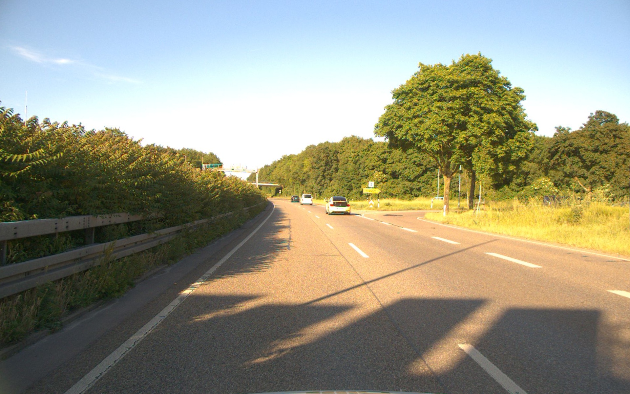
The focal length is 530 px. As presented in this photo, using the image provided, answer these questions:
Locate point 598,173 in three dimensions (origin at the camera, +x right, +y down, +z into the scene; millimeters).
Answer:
(33588, -2317, 63892)

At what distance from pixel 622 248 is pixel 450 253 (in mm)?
5282

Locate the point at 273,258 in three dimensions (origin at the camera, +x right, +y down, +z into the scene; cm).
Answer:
(-118, 154, 1321)

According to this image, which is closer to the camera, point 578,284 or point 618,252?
point 578,284

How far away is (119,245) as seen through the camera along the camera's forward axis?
28.9 ft

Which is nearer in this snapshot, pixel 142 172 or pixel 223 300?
pixel 223 300

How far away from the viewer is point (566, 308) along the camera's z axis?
7651 millimetres

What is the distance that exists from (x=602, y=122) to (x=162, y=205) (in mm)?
67864

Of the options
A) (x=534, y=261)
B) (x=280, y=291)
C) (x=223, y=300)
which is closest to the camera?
(x=223, y=300)

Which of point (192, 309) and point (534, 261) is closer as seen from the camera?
point (192, 309)

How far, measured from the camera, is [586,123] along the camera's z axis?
66.9 metres

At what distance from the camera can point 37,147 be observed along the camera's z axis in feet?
24.0

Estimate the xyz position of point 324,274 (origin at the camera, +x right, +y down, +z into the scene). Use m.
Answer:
(0.08, 1.54, 10.56)

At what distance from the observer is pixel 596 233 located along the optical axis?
1863cm

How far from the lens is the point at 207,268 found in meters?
11.3

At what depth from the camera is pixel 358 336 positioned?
6.00m

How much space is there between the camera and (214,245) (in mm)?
16921

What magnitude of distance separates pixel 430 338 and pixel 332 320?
4.45 feet

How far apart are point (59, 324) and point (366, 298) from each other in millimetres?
4322

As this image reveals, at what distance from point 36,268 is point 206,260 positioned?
6.82 metres

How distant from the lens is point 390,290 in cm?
902

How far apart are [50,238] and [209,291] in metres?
2.51

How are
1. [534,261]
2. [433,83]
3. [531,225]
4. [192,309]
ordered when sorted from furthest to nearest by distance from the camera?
1. [433,83]
2. [531,225]
3. [534,261]
4. [192,309]
